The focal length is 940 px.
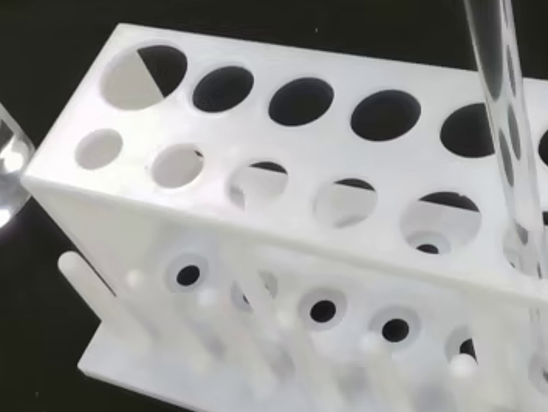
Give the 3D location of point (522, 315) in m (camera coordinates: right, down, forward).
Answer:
(0.070, 0.031, 0.266)

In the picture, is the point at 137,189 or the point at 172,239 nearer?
the point at 137,189

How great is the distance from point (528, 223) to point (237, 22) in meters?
0.25

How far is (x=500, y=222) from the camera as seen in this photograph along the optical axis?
249 mm

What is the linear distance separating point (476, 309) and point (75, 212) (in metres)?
0.14

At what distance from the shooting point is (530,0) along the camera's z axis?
16.19 inches

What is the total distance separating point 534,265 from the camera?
0.24 m

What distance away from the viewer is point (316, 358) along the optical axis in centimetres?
29.6

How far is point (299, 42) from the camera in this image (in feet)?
1.43

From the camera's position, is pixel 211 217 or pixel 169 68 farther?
pixel 169 68

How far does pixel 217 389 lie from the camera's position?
34.4 cm

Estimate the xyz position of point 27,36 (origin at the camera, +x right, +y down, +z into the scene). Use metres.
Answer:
(-0.126, -0.087, 0.490)

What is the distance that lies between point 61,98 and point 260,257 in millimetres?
162

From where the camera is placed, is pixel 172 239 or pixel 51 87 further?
pixel 51 87

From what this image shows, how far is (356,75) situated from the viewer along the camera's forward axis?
295 millimetres

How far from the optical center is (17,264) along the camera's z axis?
0.41m

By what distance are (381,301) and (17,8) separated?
27.6 cm
